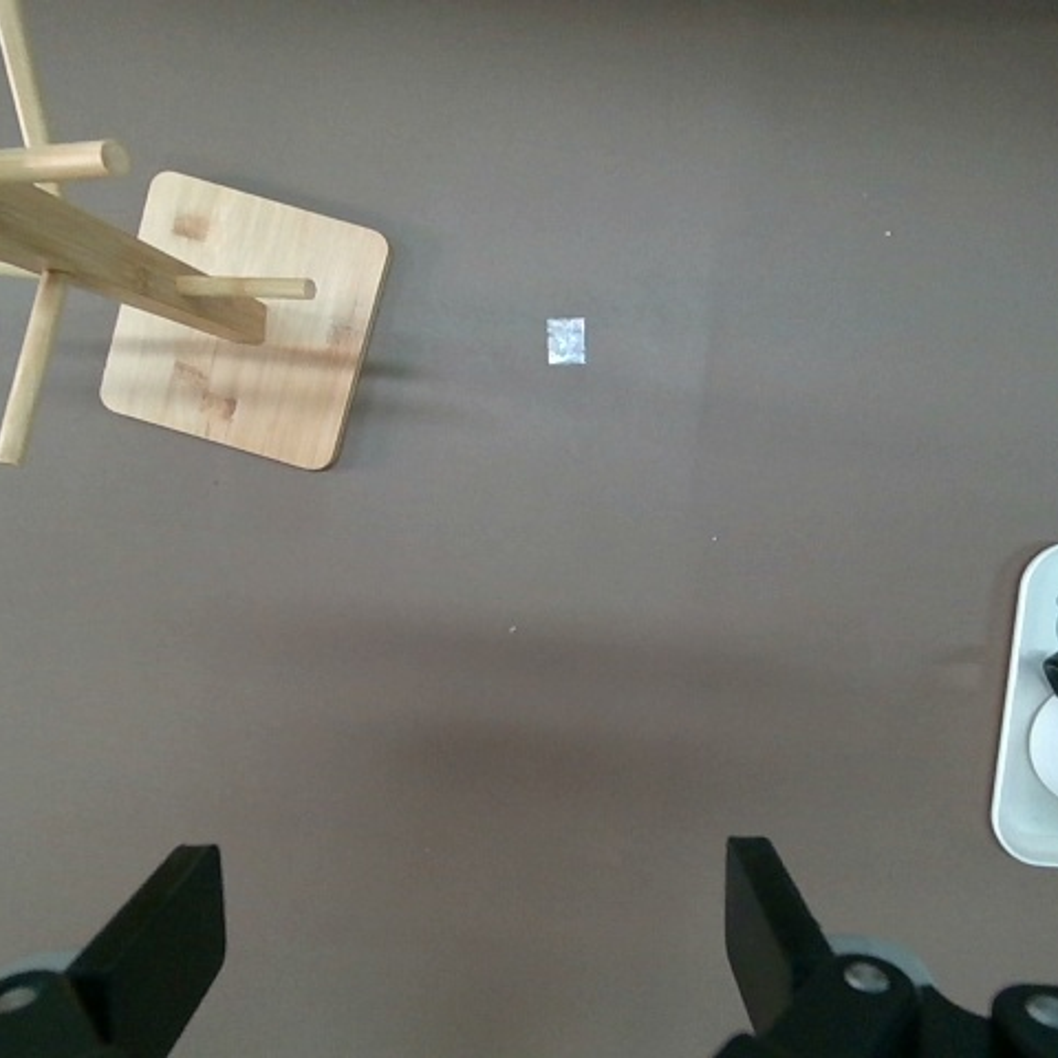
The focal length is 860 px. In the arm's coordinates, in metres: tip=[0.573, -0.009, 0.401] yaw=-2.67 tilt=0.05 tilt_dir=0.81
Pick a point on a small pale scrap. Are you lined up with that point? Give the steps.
Small pale scrap: pixel (563, 331)
Spot straight below the gripper: (547, 568)
Offset right in the image ≈ 0.013 m
Offset up in the image ≈ 0.155 m
Image right, in the arm's axes = (cos(yaw), sin(yaw)) = (cos(-2.67), sin(-2.67)) = (-0.891, -0.454)
Image up, in the arm's axes = (-sin(yaw), cos(yaw)) = (0.454, -0.891)
Move = offset right * image right + offset up * image up = 0.013 * (-0.891, -0.454) + 0.155 * (0.454, -0.891) = (0.059, -0.144) m
New position = tip + move = (0.573, -0.009) + (0.059, -0.144) = (0.632, -0.153) m
Distance to move = sqrt(0.059^2 + (-0.144)^2) = 0.156 m
Lined up (within 0.02 m)? 0.156 >= 0.02, so no
